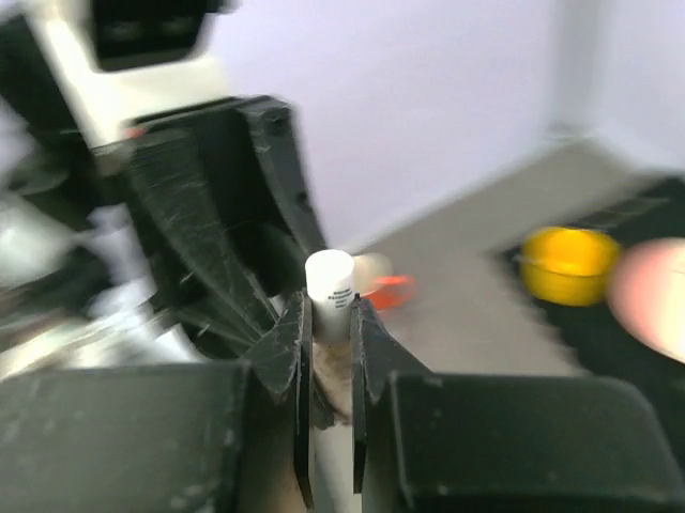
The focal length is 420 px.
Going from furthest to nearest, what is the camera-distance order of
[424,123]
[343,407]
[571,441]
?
[424,123] → [343,407] → [571,441]

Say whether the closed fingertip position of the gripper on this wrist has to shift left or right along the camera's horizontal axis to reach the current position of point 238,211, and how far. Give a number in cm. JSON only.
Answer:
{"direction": "left", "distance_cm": 4.3}

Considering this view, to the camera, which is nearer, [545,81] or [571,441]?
[571,441]

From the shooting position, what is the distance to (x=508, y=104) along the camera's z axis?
0.823m

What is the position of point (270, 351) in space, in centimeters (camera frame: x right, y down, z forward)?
(-1.6, 2.1, 9.3)

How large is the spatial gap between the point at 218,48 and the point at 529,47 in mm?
549

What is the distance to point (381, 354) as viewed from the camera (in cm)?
9.1

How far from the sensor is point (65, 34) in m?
0.142

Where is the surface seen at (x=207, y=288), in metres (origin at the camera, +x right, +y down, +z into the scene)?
(-0.050, 0.012, 0.154)

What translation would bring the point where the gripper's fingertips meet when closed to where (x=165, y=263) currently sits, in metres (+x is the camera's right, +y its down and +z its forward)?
(-0.063, -0.015, 0.004)

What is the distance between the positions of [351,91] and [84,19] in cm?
61.4

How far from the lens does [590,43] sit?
0.740 m

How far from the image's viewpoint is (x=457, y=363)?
631mm

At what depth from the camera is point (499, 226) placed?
30.17 inches

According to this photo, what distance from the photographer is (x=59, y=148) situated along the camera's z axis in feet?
0.660

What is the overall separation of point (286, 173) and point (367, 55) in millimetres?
577

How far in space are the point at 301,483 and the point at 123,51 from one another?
0.148 m

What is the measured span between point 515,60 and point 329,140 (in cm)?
37.7

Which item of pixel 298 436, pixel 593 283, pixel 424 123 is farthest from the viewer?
pixel 424 123

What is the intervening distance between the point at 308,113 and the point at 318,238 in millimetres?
573

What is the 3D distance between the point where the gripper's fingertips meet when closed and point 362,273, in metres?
0.531

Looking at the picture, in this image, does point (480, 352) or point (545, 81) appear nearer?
point (480, 352)

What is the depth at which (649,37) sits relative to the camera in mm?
635

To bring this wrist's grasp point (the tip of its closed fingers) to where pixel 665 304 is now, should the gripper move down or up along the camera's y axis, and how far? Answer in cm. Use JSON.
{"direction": "down", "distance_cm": 4.9}

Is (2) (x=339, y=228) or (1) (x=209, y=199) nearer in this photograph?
(1) (x=209, y=199)

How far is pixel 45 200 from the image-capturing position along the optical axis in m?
0.234

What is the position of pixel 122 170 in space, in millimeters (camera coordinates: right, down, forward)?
(-76, -30, 144)
